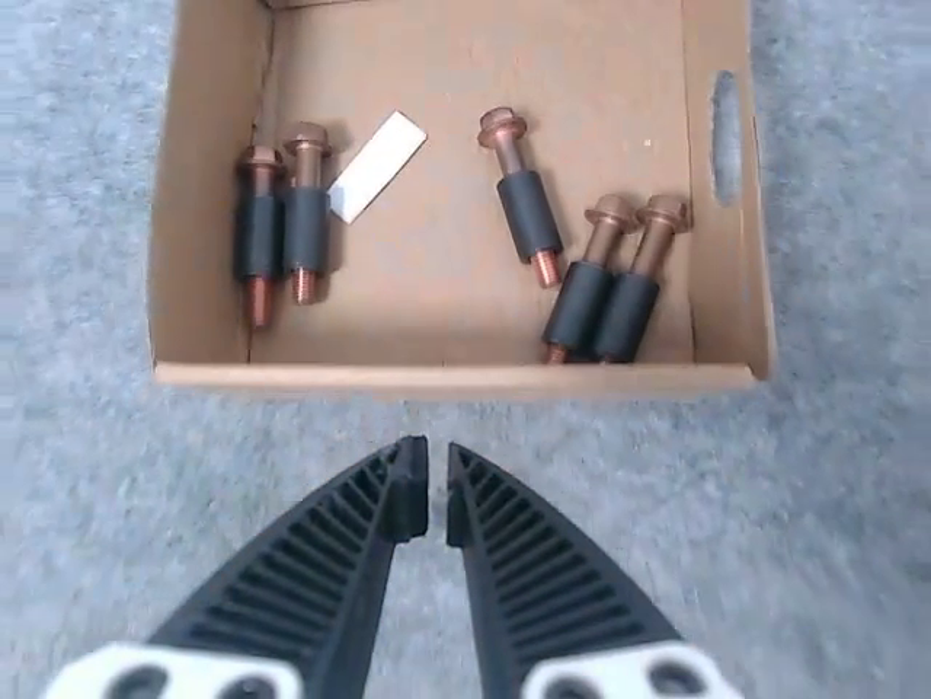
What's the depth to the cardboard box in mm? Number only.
197
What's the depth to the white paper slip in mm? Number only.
282
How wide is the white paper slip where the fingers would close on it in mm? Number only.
19
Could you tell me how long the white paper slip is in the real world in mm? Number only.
52
